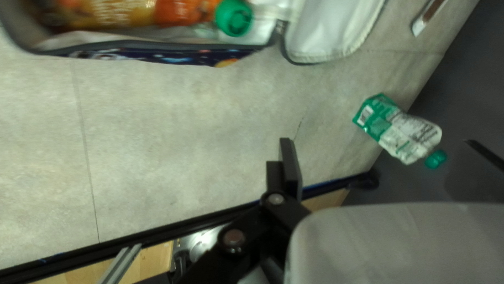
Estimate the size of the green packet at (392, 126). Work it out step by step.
True span ≈ 13.5 cm
Edges: (361, 106), (431, 151)
Apparent span = √((431 - 361)² + (151 - 106)²) = 83 px
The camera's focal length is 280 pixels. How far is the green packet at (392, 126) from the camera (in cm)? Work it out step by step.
Depth = focal length × true span / apparent span = 280 × 13.5 / 83 = 45.5 cm
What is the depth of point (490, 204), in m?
0.083
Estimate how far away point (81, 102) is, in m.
0.275
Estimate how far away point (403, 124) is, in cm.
46.8
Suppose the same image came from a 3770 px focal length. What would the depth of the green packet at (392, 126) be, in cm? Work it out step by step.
Depth = focal length × true span / apparent span = 3770 × 13.5 / 83 = 613.2 cm
